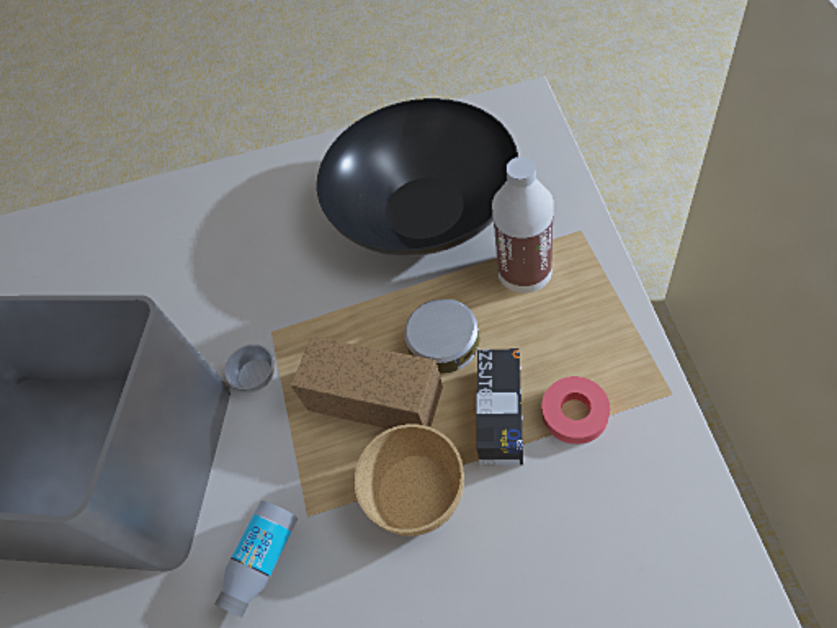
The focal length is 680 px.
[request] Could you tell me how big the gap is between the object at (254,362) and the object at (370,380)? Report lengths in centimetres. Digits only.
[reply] 5.2
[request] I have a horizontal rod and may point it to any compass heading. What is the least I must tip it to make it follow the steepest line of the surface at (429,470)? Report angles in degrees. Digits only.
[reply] 0
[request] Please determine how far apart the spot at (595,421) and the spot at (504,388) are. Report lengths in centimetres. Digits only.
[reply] 10.1
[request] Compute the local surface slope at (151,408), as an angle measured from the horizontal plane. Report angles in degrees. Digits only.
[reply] 90
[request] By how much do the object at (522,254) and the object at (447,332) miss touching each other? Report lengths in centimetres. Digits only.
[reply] 6.4
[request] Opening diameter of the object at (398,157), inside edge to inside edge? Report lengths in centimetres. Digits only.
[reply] 25.3
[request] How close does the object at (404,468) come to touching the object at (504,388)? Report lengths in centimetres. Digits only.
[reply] 1.9
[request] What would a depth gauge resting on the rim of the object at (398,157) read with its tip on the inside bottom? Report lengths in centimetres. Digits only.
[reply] 7.4
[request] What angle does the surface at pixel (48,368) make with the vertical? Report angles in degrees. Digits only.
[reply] 0
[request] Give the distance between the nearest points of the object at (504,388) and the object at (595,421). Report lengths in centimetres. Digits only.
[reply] 2.2
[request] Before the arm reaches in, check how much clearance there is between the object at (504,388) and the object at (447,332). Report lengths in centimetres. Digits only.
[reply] 1.4
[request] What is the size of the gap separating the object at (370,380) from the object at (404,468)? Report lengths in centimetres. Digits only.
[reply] 0.8
